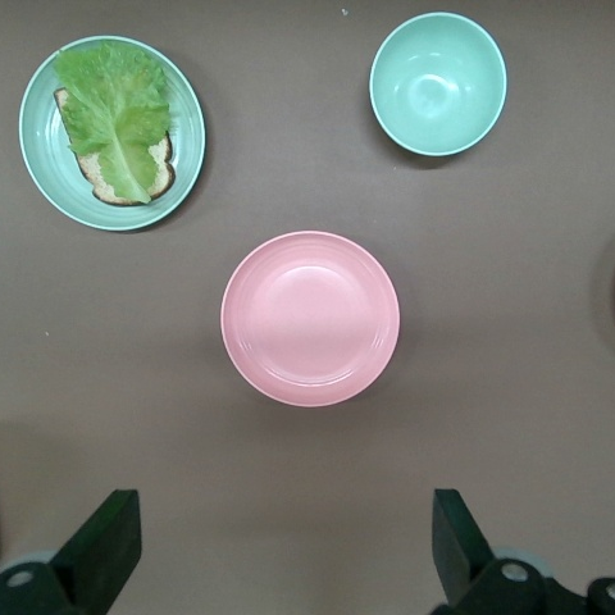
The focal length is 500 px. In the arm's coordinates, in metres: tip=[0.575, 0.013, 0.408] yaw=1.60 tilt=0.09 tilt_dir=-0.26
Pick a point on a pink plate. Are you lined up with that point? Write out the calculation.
Pink plate: at (310, 319)
Going straight down, the gripper lands at: (319, 303)
Gap right in the image: about -0.012 m
Gap up in the image: about -0.020 m
Image right, in the arm's axes = (cos(yaw), sin(yaw)) = (cos(1.60), sin(1.60)) = (-0.029, 1.000)
Image up, in the arm's axes = (-sin(yaw), cos(yaw)) = (-1.000, -0.029)
Move = gap right * image right + gap up * image up = -0.012 * (-0.029, 1.000) + (-0.020) * (-1.000, -0.029) = (0.020, -0.011) m
New position = tip + move = (0.575, 0.013) + (0.020, -0.011) = (0.595, 0.002) m
Length of the move = sqrt(0.020^2 + (-0.011)^2) = 0.023 m
Lined up (within 0.02 m)? 0.023 >= 0.02, so no
